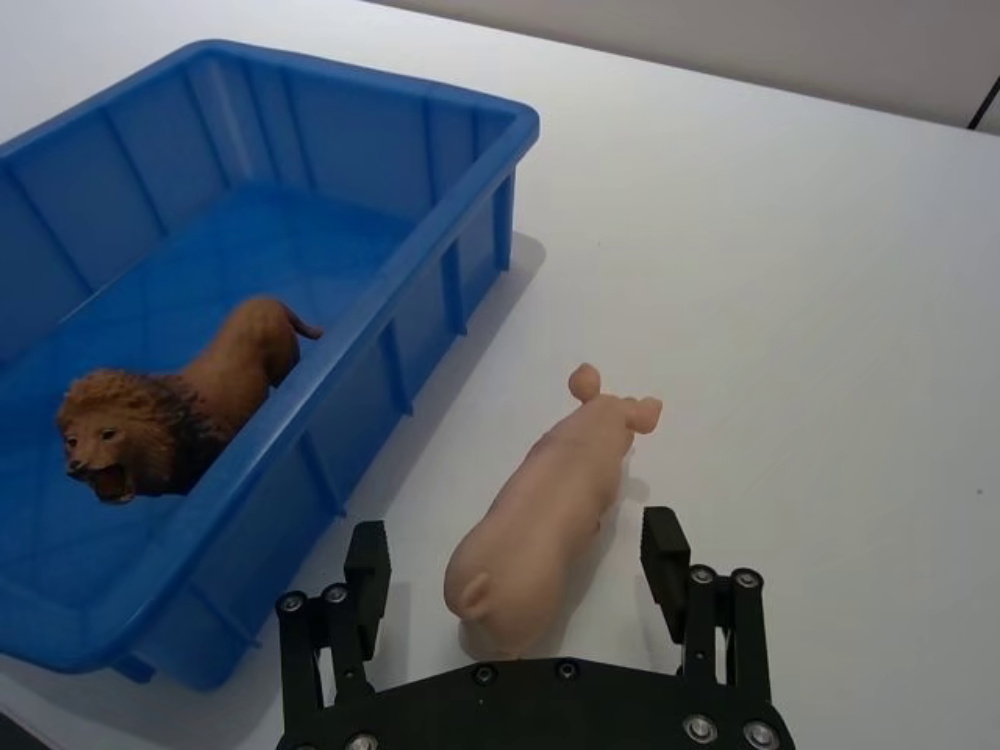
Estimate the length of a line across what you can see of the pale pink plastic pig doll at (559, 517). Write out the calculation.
Actual size ≈ 2.8 cm
Opposite edges: (503, 488), (594, 536)
Apparent size = √((594 - 503)² + (536 - 488)²) = 103 px
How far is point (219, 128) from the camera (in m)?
0.307
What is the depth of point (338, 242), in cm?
30.4
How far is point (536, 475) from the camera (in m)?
0.166
